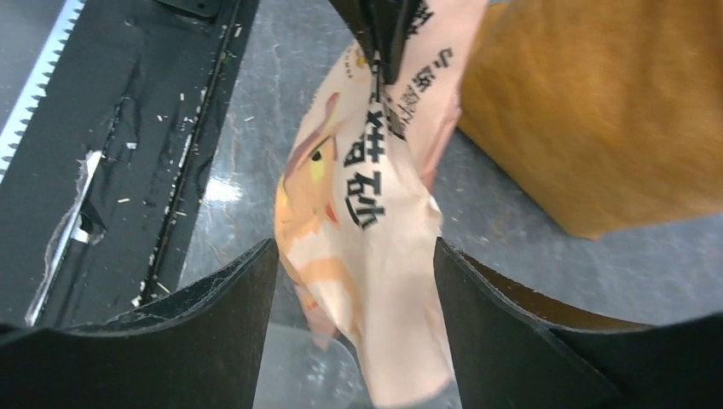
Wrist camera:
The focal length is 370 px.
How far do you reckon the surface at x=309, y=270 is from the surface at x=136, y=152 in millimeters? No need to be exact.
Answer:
199 millimeters.
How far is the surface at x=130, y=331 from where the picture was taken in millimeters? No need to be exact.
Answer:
63 millimeters.
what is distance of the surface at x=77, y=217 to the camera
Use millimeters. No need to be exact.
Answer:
280 millimeters.
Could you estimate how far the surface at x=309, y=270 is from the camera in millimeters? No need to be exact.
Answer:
218 millimeters.
